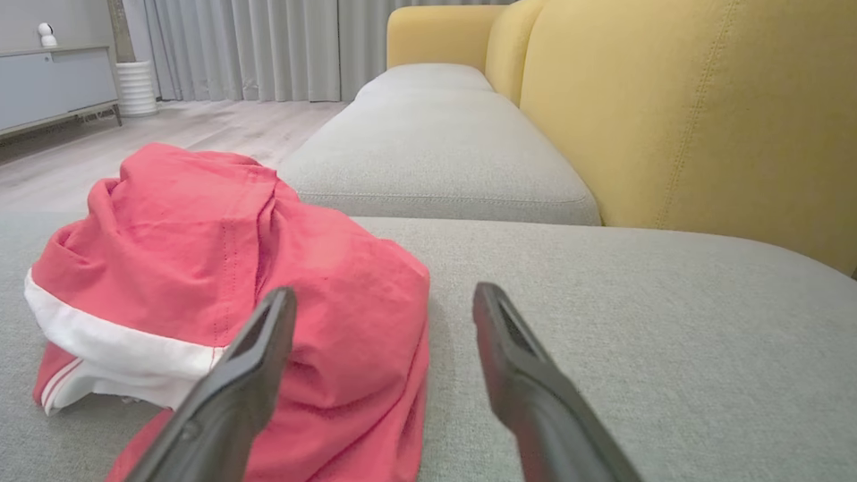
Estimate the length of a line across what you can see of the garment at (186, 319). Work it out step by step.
Physical size ≈ 22.9 cm
Endpoints: (52, 239), (420, 459)
Size in pixels = √((420 - 52)² + (459 - 239)²) = 429 px
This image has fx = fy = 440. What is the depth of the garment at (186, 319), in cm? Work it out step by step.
Distance = focal length × physical size / size in pixels = 440 × 22.9 / 429 = 23.5 cm
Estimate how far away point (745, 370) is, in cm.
26.2
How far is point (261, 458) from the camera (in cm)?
18.5
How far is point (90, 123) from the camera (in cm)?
312.6
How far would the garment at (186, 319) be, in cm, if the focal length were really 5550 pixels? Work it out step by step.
Distance = focal length × physical size / size in pixels = 5550 × 22.9 / 429 = 296.3 cm
